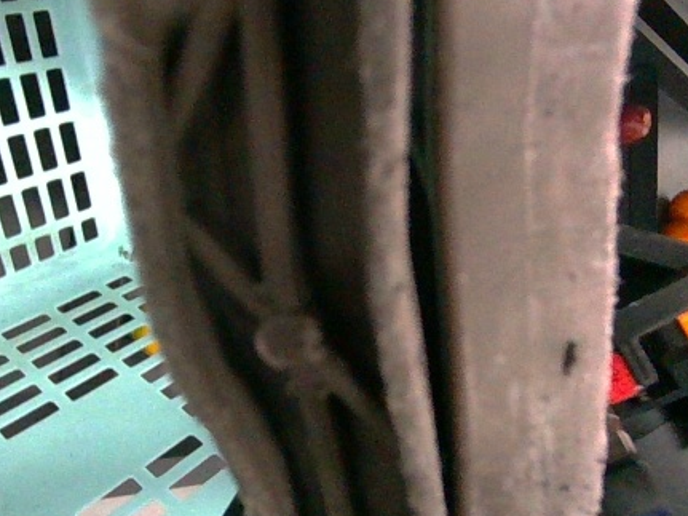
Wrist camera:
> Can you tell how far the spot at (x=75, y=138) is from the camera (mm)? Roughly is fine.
323 mm.
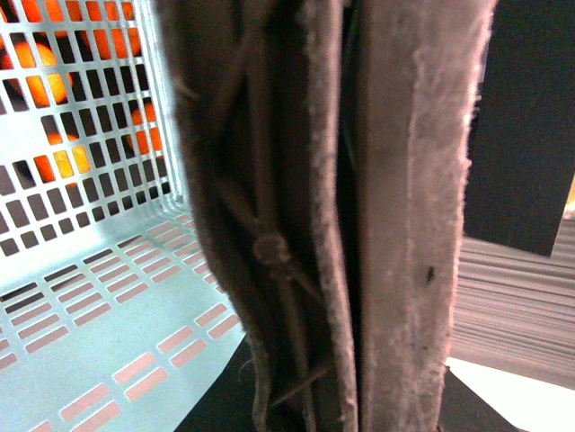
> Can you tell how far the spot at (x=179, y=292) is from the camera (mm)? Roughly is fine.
276 mm.
